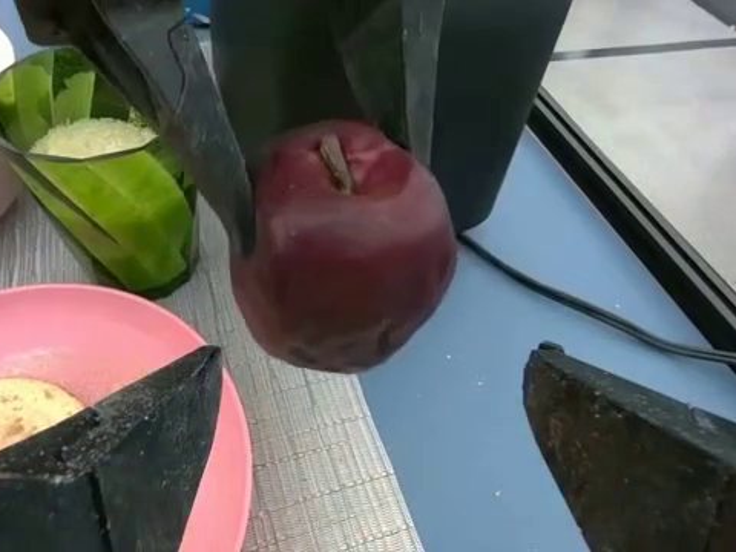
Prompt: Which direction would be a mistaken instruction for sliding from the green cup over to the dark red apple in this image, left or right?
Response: left

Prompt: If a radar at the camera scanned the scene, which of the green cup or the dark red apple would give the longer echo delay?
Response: the green cup

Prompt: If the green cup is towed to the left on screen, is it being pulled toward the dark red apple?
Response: no

